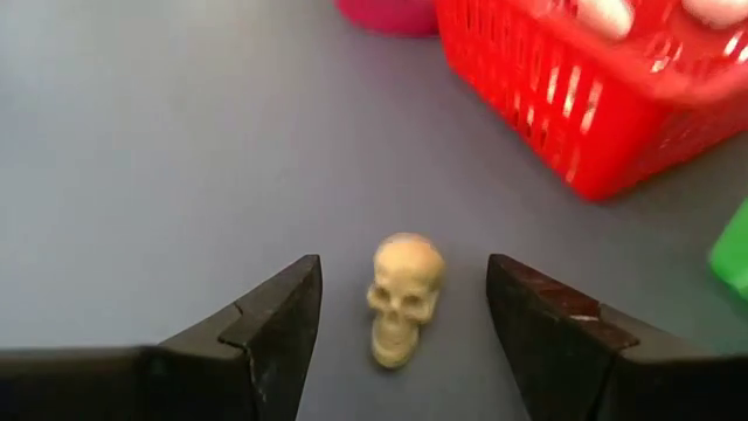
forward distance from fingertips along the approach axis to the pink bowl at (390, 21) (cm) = 10.3
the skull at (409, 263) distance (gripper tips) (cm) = 1.0
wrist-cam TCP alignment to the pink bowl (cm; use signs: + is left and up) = [0.3, 7.8]
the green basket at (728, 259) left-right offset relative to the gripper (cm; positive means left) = -8.6
